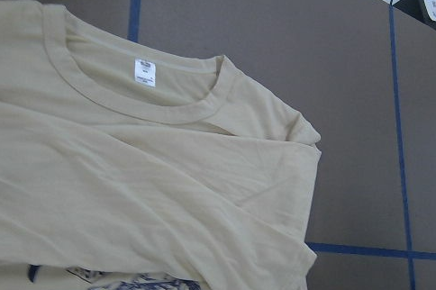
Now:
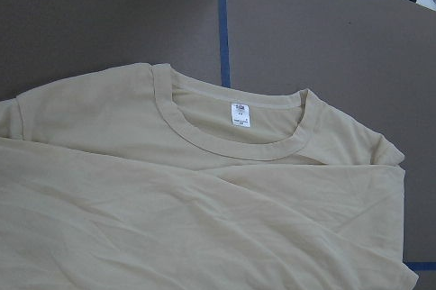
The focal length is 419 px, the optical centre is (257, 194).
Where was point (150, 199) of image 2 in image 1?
[25, 149]
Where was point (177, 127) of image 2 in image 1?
[68, 76]
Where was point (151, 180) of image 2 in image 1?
[29, 129]
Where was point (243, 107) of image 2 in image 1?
[149, 65]
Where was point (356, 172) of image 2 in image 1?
[267, 147]
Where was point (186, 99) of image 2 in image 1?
[83, 47]
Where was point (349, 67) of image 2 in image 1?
[275, 39]
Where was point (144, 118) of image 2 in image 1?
[29, 62]
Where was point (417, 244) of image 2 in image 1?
[326, 225]
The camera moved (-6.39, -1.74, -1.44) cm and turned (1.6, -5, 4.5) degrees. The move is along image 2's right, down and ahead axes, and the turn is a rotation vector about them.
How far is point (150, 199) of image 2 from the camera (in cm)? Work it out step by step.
Match in image 1: (25, 149)
Lens distortion: small
With the camera's turn undone = (25, 149) rotated by (-1.6, 5, -4.5) degrees = (69, 179)
Shift in x = 69 - 150 = -81 px
Pixels from centre = 69 - 257 = -188 px
Depth = (focal length * move right - pixels from centre * move ahead) / shift = (419 * (-6.39) - (-188) * (-1.44)) / (-81) = (-2677.41 - 270.72) / (-81) = -2948.13 / (-81) = 36.4 cm
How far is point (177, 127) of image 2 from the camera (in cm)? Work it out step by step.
Match in image 1: (68, 76)
Lens distortion: small
With the camera's turn undone = (68, 76) rotated by (-1.6, 5, -4.5) degrees = (104, 106)
Shift in x = 104 - 177 = -73 px
Pixels from centre = 104 - 257 = -153 px
Depth = (focal length * move right - pixels from centre * move ahead) / shift = (419 * (-6.39) - (-153) * (-1.44)) / (-73) = (-2677.41 - 220.32) / (-73) = -2897.73 / (-73) = 39.7 cm
